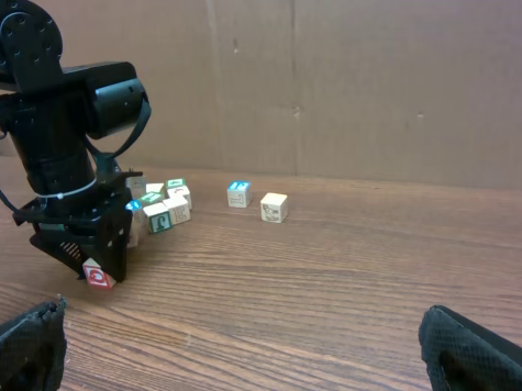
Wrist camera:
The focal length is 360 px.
If this photo were rotated 90 degrees clockwise, would the spoon-marked cube at (157, 213) end up nearer the top or bottom?
A. bottom
B. top
B

In the camera's view, which way would the spoon-marked cube at (157, 213) need to slide to line up with the white cube at (274, 202): right or left?
A. left
B. right
B

